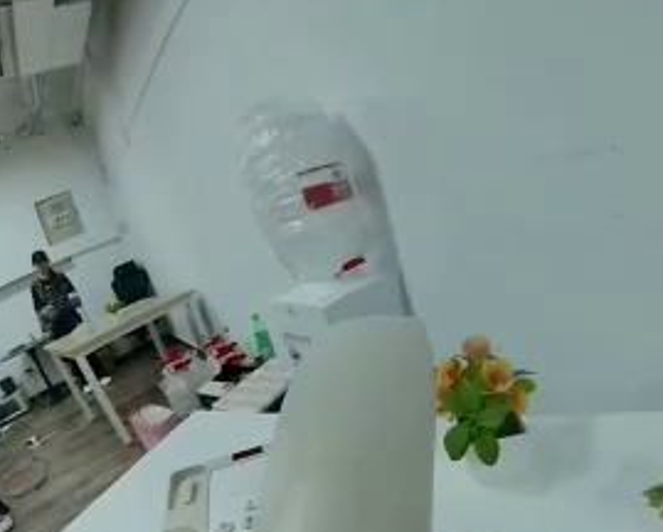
the spot at pixel <72, 80>-the handset at <341, 483> closer to camera = The handset at <341, 483>
the spot at pixel <55, 257> camera depth = 4.02 metres
depth reading for the spot at pixel <393, 368> = 0.11 metres
depth reading for the spot at pixel <284, 274> = 1.63 metres
nearest pick (the spot at pixel <341, 235>, the spot at pixel <523, 158>) = The spot at pixel <523, 158>
